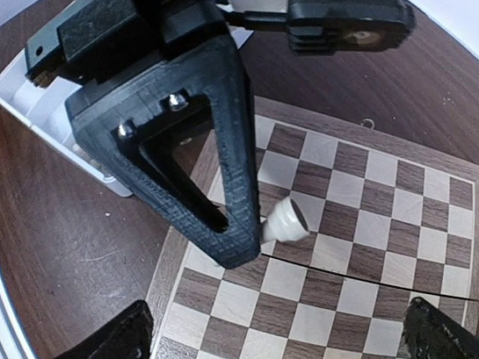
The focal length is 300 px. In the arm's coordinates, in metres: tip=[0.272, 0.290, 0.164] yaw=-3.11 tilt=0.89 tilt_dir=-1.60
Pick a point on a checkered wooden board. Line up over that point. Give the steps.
Checkered wooden board: at (390, 218)
Spot straight below the gripper: (268, 311)
Gap right in the picture ≈ 0.106 m
Gap up in the picture ≈ 0.073 m
Picture right, in the arm's axes = (cos(yaw), sin(yaw)) = (cos(-3.11), sin(-3.11)) = (-1.000, -0.032)
Picture up, in the arm's axes = (-sin(yaw), cos(yaw)) = (0.032, -1.000)
Move = gap right × picture right + gap up × picture up = 0.106 × (-1.000, -0.032) + 0.073 × (0.032, -1.000) = (-0.104, -0.076) m
Target = tip + move = (0.272, 0.290) + (-0.104, -0.076) = (0.168, 0.214) m
Length of the move = √((-0.104)² + (-0.076)²) = 0.129 m
Lined up before the move (within 0.02 m)? 0.129 ≥ 0.02, so no
